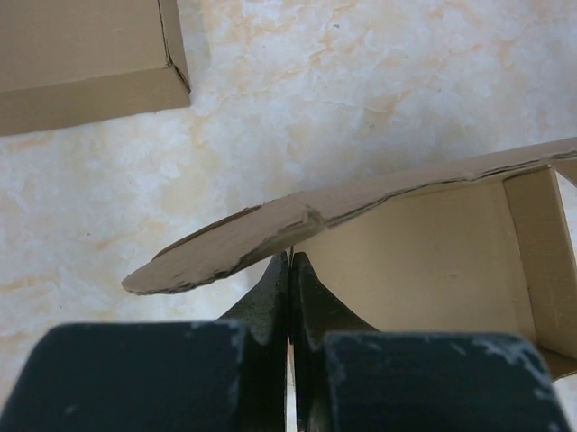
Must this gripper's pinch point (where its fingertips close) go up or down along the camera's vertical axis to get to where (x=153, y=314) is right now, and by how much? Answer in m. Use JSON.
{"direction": "down", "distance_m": 0.080}

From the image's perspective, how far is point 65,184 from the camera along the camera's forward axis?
36.1cm

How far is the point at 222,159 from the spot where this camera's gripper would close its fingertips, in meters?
0.24

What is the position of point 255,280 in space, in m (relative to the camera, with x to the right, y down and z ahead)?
(-0.038, 0.065, 0.360)

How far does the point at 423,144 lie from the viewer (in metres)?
0.38

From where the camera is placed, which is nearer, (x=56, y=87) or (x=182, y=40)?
(x=56, y=87)

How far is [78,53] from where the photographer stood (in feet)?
1.02

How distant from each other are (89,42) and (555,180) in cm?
43.8

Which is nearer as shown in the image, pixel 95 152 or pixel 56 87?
pixel 56 87

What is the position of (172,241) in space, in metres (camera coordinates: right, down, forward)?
(-0.123, 0.026, 0.360)

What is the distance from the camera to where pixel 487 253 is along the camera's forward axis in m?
0.36

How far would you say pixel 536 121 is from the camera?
38.5 centimetres

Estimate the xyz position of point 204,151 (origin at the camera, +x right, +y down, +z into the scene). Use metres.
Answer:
(-0.093, -0.068, 0.369)

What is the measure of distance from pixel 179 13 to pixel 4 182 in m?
0.26

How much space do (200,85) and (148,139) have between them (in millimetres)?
79

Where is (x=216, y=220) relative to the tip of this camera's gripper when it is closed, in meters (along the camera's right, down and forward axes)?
(-0.080, -0.016, 0.214)

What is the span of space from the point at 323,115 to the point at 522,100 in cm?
22.3

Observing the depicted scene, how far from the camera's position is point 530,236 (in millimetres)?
350

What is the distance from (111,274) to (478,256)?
378 mm

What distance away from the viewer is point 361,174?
14.67 inches

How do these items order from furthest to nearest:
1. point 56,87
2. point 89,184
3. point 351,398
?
1. point 89,184
2. point 56,87
3. point 351,398

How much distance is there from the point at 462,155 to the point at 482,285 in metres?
0.14

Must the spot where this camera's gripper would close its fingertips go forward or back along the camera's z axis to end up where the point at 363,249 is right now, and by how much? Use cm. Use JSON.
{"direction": "forward", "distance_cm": 21.1}

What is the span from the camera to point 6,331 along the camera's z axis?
347mm

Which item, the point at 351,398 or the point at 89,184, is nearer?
the point at 351,398

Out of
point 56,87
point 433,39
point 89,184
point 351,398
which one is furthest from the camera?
point 433,39

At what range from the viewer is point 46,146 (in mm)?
364
